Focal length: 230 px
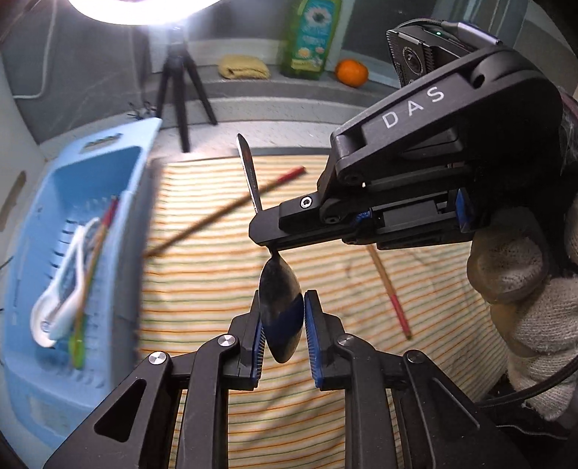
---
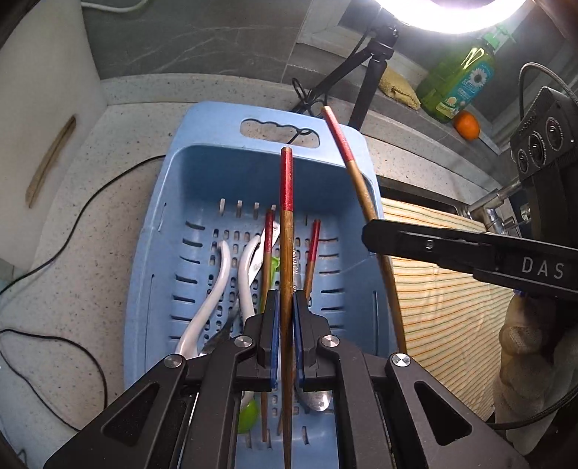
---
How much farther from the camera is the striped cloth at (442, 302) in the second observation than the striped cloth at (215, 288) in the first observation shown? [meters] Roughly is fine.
0.04 m
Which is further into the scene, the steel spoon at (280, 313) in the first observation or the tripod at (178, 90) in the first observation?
the tripod
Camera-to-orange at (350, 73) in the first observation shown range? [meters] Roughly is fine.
0.38 m
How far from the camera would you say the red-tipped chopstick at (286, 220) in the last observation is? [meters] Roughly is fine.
0.13 m
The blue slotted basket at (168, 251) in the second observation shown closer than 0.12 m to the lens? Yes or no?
no
